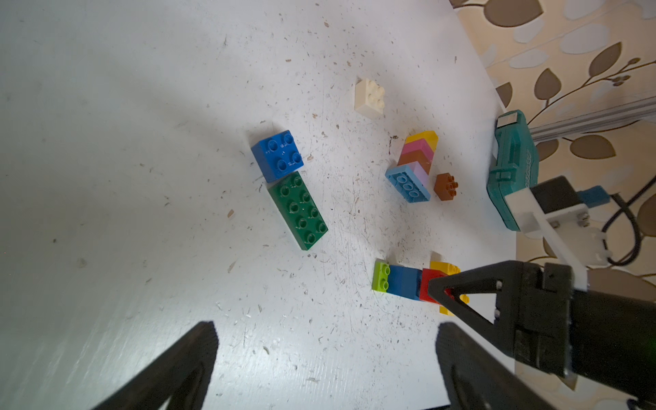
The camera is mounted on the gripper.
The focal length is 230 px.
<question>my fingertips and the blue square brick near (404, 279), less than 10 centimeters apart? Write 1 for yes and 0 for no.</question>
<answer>0</answer>
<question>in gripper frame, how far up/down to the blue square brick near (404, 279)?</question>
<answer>10.3 centimeters down</answer>
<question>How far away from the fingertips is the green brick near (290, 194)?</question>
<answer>12.8 centimeters</answer>
